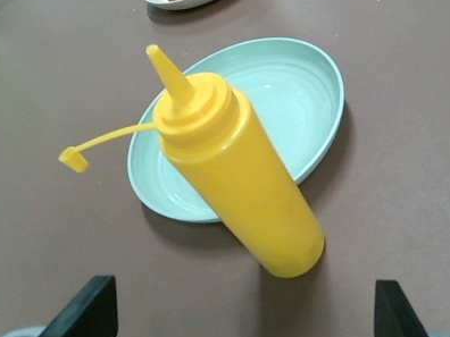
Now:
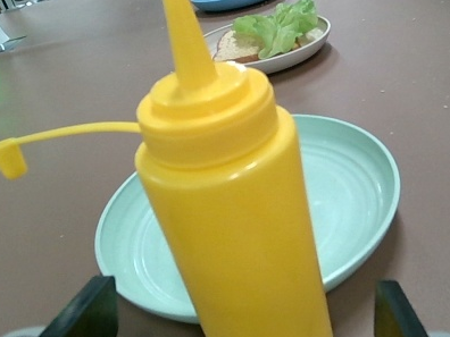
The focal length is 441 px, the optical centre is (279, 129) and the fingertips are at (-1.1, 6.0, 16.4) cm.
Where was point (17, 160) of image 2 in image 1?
[81, 160]
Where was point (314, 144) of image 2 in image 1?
[275, 62]
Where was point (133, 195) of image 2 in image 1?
[145, 139]
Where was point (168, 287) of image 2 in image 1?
[193, 201]
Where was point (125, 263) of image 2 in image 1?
[157, 192]
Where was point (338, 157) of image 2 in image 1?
[296, 69]
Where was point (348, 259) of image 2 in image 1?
[315, 153]
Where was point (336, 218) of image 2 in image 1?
[303, 121]
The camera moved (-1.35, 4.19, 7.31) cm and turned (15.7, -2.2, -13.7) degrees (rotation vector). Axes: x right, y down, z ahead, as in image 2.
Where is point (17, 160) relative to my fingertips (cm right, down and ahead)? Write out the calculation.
In image 1: (81, 160)
Lens distortion: small
Corrected for the turn = (81, 160) rotated by (-15.7, 2.2, 13.7) degrees = (77, 236)
Disparity in y = 236 − 160 = 76 px
Pixels from centre = 236 − 129 = 107 px
Depth = (focal length × move down − pixels from centre × move ahead) ÷ disparity = (441 × 4.19 − 107 × 7.31) ÷ 76 = (1847.79 − 782.17) ÷ 76 = 1065.62 ÷ 76 = 14.0 cm
Right of the camera = (x − centre x) × depth ÷ focal length = (17 − 279) × 14.0 ÷ 441 = -8.3 cm
Down from the camera = (y − centre y) × depth ÷ focal length = (160 − 129) × 14.0 ÷ 441 = 1.0 cm
Offset = (right, down, depth) − fingertips = (-8.3, 1.0, 14.0) − (-1.1, 6.0, 16.4) = (-7.2, -5.0, -2.4) cm
Between the fingers? no
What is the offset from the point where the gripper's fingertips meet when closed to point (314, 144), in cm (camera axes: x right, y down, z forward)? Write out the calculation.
In image 1: (275, 62)
Lens distortion: small
Corrected for the turn = (275, 62) rotated by (-15.7, 2.2, 13.7) degrees = (293, 185)
Disparity in y = 185 − 144 = 41 px
Pixels from centre = 185 − 129 = 56 px
Depth = (focal length × move down − pixels from centre × move ahead) ÷ disparity = (441 × 4.19 − 56 × 7.31) ÷ 41 = (1847.79 − 409.36) ÷ 41 = 1438.43 ÷ 41 = 35.1 cm
Right of the camera = (x − centre x) × depth ÷ focal length = (314 − 279) × 35.1 ÷ 441 = 2.8 cm
Down from the camera = (y − centre y) × depth ÷ focal length = (144 − 129) × 35.1 ÷ 441 = 1.2 cm
Offset = (right, down, depth) − fingertips = (2.8, 1.2, 35.1) − (-1.1, 6.0, 16.4) = (3.9, -4.8, 18.7) cm
Between the fingers? no
